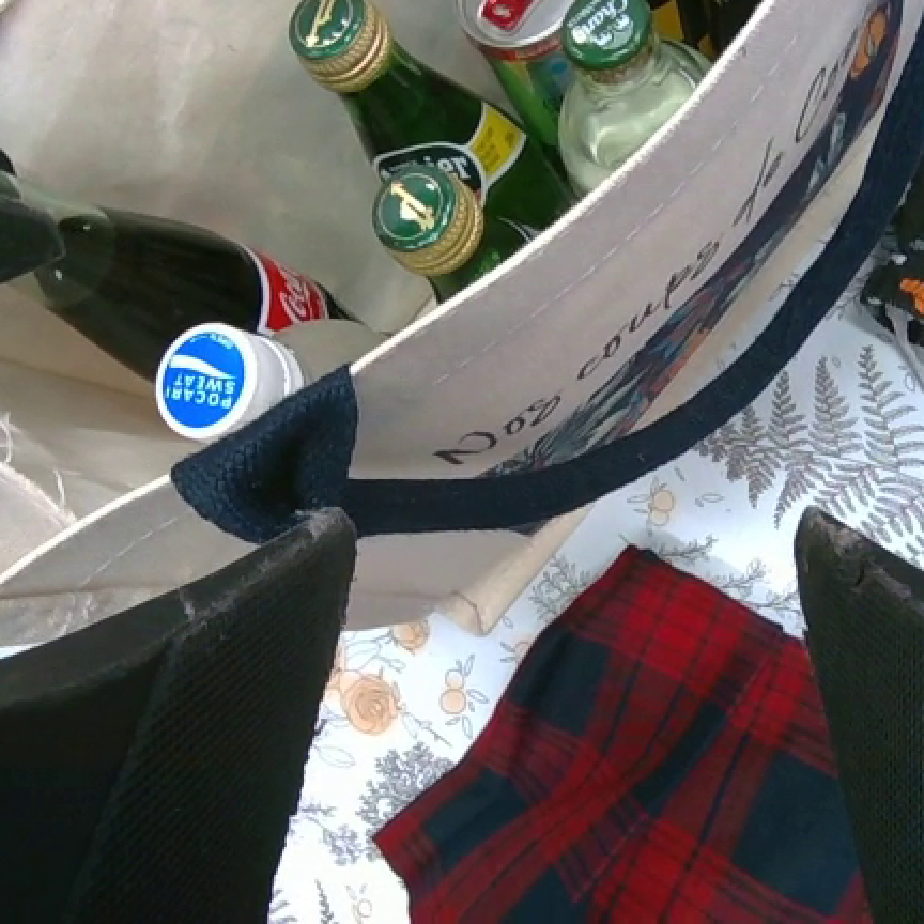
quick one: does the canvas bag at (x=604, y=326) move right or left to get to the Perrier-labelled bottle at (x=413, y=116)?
Left
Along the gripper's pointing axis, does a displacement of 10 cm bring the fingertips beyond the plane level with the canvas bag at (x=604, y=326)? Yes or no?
Yes
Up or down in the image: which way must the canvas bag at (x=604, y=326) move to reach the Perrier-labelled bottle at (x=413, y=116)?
Up
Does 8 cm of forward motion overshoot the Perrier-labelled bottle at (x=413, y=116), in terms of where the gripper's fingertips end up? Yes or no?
No
